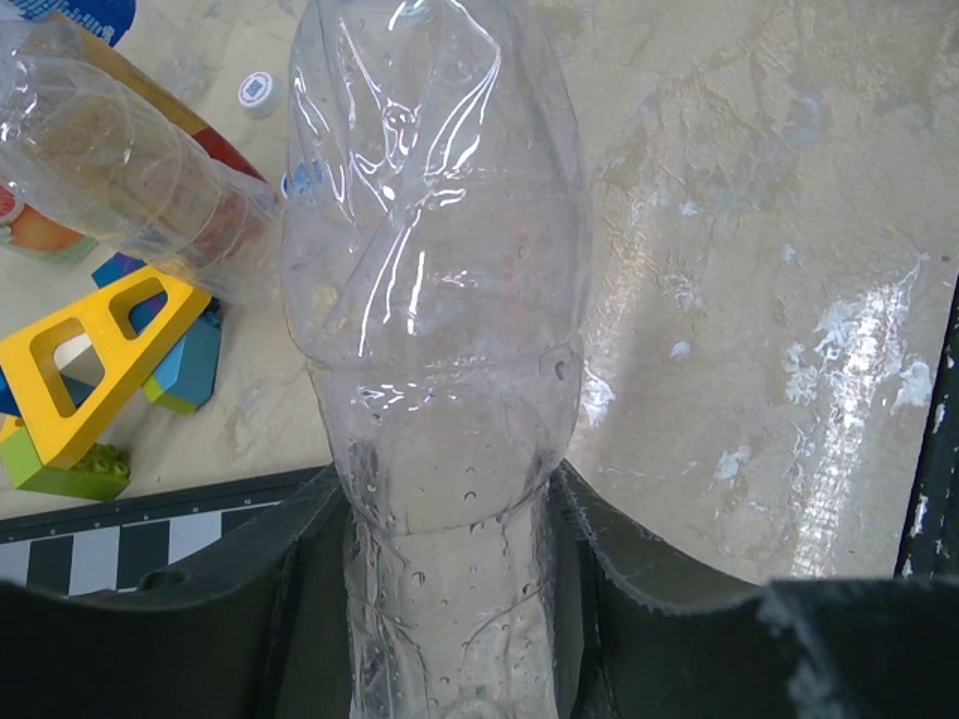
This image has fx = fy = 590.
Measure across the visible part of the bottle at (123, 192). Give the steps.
True size ≈ 5.8 cm
Edges: (95, 236), (169, 122)
Size in pixels = sqrt((169 - 95)^2 + (236 - 122)^2) = 136 px
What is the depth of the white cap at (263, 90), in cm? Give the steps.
True size ≈ 2.8 cm
Edges: (246, 109), (274, 80)
Size in pixels = sqrt((274 - 246)^2 + (109 - 80)^2) = 40 px
Distance = focal length * true size / size in pixels = 590 * 2.8 / 40 = 41.3 cm
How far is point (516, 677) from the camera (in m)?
0.100
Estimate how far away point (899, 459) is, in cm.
25.0
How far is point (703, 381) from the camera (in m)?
0.283
